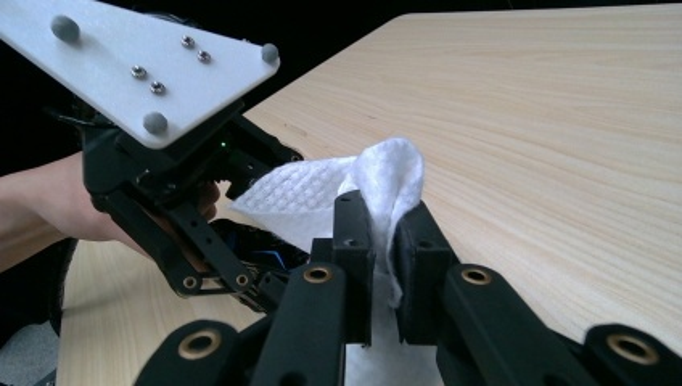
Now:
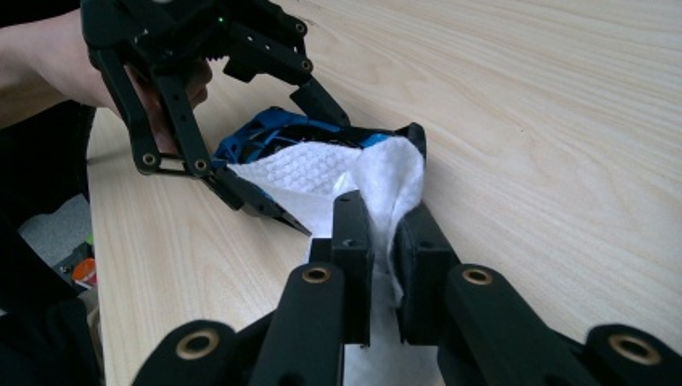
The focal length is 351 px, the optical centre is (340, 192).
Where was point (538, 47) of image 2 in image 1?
[531, 193]
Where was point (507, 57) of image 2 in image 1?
[500, 204]
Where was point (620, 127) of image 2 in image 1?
[643, 312]
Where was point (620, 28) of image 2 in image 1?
[613, 173]
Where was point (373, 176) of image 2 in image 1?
moved
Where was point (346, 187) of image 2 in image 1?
moved
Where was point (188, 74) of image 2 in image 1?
moved
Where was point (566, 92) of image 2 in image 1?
[572, 256]
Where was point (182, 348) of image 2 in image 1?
on the gripper
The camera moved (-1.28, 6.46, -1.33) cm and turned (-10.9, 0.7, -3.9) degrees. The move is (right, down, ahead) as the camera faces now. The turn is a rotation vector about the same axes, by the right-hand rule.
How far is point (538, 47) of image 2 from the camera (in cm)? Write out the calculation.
Same point in image 1: (531, 193)
Lens distortion: small
Without the rotation = (531, 193) rotated by (10.9, -0.7, 3.9) degrees = (530, 139)
Disparity in y = 139 - 47 = 92 px
Pixels from centre = 139 - 192 = -53 px
Depth = (focal length * move down - pixels from centre * move ahead) / disparity = (351 * 6.46 - (-53) * (-1.33)) / 92 = (2267.46 - 70.49) / 92 = 2196.97 / 92 = 23.9 cm
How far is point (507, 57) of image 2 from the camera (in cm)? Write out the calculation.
Same point in image 1: (500, 204)
Lens distortion: small
Without the rotation = (500, 204) rotated by (10.9, -0.7, 3.9) degrees = (497, 148)
Disparity in y = 148 - 57 = 91 px
Pixels from centre = 148 - 192 = -44 px
Depth = (focal length * move down - pixels from centre * move ahead) / disparity = (351 * 6.46 - (-44) * (-1.33)) / 91 = (2267.46 - 58.52) / 91 = 2208.94 / 91 = 24.3 cm
